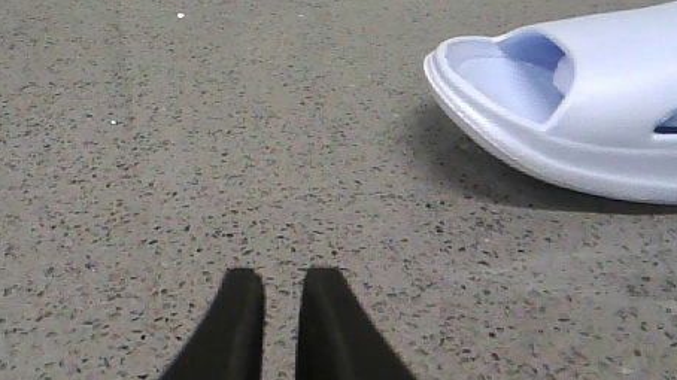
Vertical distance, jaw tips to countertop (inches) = 3
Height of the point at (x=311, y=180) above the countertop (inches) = 0
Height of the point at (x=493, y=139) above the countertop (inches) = 1
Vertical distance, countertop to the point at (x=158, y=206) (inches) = 0
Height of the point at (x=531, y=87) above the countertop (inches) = 1
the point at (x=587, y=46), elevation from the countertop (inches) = 2
